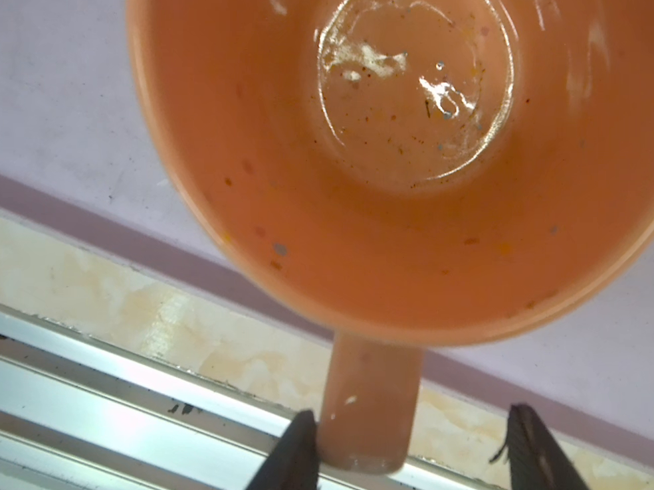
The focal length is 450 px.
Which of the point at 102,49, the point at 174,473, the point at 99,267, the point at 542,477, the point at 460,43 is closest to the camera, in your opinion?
the point at 542,477

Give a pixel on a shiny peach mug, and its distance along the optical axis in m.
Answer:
(425,74), 0.132 m

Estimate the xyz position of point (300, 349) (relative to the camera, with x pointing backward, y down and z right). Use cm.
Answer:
(-18.8, 3.7, -0.8)

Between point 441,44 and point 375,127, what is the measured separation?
1.26 inches

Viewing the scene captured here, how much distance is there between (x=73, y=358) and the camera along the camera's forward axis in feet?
0.673

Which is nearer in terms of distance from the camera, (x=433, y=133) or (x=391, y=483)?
(x=433, y=133)

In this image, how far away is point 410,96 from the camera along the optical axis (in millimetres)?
135

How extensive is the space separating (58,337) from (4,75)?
0.093 meters

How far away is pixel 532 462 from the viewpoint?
7.7 cm

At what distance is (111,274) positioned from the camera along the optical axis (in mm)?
192

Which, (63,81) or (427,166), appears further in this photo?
(63,81)

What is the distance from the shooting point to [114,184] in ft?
0.583

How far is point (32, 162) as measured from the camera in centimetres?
18.0

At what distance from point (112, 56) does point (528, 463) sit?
0.556 feet

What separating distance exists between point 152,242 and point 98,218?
0.020 m

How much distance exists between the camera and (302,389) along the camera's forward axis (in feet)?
0.633

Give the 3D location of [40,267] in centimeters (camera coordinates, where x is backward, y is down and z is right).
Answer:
(-19.5, 0.6, -10.4)

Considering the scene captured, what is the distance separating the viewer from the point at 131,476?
21.7 centimetres
